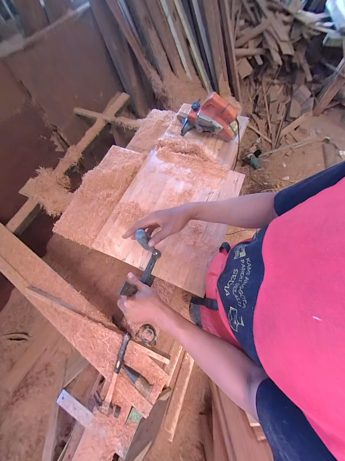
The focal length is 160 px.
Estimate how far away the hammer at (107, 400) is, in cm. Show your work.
Edges: (124, 333), (108, 414)
Actual span parallel to the image plane ≈ 29.9 cm
Span in pixels = √((124 − 108)² + (414 − 333)²) = 83 px
Distance = focal length × actual span ÷ span in pixels = 160 × 29.9 ÷ 83 = 57.6 cm
